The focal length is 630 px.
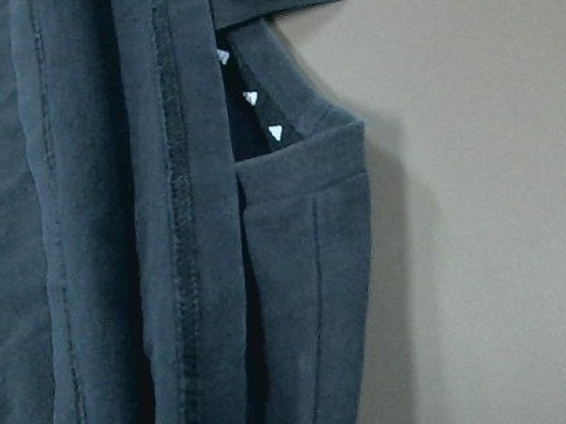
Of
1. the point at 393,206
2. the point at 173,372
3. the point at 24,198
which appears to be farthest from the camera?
the point at 24,198

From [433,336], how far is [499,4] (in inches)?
4.44

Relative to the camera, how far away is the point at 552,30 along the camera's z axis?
0.20 m

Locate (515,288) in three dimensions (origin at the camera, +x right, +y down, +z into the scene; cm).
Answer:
(6.6, 2.2, 18.1)

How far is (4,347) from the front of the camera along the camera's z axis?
21.0 centimetres

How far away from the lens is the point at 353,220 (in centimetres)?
18.7

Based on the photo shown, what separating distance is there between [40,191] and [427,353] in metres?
0.14

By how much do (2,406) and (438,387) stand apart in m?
0.14

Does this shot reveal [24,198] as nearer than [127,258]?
No

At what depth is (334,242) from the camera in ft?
0.60

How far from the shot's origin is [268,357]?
181mm

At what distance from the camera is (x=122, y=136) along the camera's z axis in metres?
0.22

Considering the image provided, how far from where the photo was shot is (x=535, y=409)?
17.0cm

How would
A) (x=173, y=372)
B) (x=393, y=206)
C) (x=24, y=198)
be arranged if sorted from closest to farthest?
(x=173, y=372) < (x=393, y=206) < (x=24, y=198)

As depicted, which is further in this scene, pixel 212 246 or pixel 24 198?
pixel 24 198

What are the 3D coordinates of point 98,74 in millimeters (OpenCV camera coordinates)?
(-65, -49, 224)

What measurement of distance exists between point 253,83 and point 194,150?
1.35 inches

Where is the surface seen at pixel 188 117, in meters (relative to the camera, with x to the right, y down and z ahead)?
(-0.031, -0.031, 0.210)

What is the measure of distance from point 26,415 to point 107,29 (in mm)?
137

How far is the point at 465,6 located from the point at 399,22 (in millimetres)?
22

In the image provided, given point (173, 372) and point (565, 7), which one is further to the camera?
point (565, 7)

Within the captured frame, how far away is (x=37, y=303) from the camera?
21.2 centimetres

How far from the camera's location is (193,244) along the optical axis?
0.625ft
